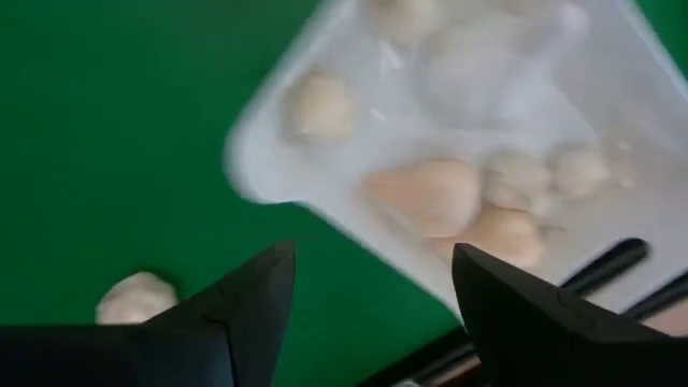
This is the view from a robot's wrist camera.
Prompt: From the wrist camera view, how far is the whitish garlic bulb at column 428, row 191 from the fingertips?
Response: 10.8 cm

